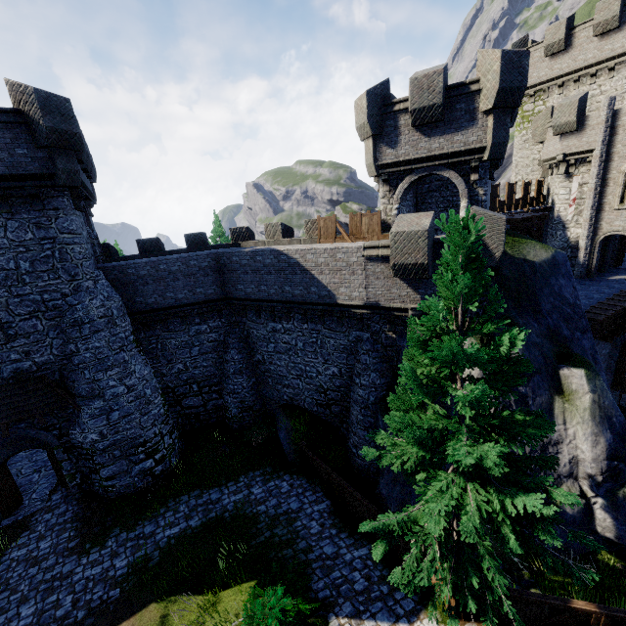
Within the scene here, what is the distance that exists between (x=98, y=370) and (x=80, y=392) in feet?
4.09

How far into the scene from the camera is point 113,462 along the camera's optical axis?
49.0 feet

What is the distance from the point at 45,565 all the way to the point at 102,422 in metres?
5.33

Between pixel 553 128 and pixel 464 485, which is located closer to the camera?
pixel 464 485

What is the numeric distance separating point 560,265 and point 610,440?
7292 mm

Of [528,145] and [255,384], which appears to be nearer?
[255,384]

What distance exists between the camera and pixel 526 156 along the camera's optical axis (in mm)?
27281

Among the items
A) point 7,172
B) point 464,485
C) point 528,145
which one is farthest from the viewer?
point 528,145

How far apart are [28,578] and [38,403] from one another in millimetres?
6369

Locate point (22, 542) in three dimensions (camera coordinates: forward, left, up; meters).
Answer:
(13.22, 12.29, -9.69)

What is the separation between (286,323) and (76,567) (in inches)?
502

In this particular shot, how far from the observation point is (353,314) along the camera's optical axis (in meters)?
14.5

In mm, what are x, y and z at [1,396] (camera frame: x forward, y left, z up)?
(12719, 12659, -3398)

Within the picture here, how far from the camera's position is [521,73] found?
39.2 feet

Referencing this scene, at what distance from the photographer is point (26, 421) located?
13672 mm

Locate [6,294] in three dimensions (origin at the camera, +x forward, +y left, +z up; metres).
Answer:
(12.45, 12.19, 0.72)

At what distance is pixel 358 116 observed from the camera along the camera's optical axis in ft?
49.9

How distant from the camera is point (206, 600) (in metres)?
9.88

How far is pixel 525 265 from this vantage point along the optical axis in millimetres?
13359

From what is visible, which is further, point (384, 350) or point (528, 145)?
point (528, 145)

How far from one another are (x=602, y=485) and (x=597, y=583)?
2.99 meters

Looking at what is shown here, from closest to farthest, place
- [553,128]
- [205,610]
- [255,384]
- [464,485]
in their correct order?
[464,485] → [205,610] → [255,384] → [553,128]

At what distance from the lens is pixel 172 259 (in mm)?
16312
